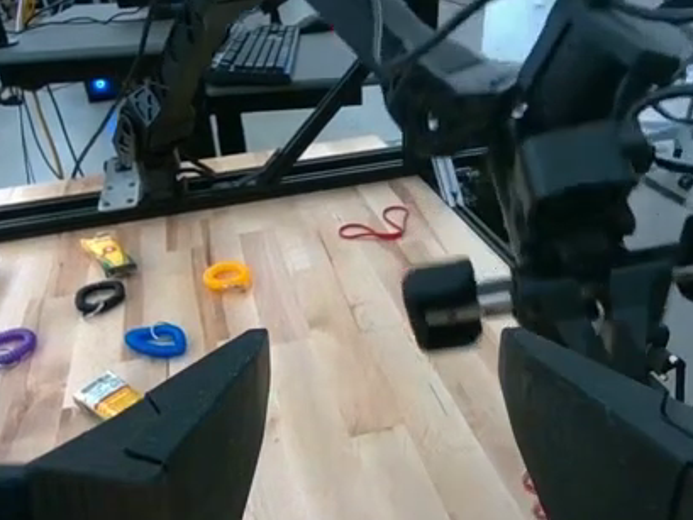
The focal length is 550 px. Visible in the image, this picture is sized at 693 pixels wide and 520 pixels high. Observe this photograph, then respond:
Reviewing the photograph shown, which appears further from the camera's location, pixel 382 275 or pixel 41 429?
pixel 382 275

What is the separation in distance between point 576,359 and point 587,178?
18.4 cm

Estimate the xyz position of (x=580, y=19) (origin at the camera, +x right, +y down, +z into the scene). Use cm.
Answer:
(12.5, -12.9, 29.2)

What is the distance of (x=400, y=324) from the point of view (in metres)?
0.52

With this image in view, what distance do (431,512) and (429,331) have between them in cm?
13.7

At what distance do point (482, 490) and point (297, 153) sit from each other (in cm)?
50.3

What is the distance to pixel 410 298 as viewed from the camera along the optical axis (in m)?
0.29

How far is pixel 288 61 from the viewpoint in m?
1.08

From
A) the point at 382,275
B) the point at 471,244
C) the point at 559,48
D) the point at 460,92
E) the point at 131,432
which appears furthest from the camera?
the point at 471,244

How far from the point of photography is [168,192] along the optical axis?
0.72 m

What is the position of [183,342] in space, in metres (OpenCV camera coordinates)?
(-0.148, 0.076, 0.500)

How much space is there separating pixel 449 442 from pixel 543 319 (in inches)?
6.58

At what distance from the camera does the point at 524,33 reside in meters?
4.08

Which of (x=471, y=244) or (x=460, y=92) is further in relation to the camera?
(x=471, y=244)

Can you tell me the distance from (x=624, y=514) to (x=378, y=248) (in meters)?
0.57

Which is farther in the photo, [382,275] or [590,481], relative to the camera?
[382,275]

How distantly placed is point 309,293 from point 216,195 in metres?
0.25

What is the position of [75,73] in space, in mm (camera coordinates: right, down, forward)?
(-502, -345, 998)

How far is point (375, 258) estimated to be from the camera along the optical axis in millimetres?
619

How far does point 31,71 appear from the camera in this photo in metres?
0.99

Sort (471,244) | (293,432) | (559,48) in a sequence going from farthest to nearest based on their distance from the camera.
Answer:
(471,244) > (293,432) > (559,48)

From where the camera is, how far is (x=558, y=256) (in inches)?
10.84

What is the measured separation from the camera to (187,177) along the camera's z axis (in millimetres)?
764
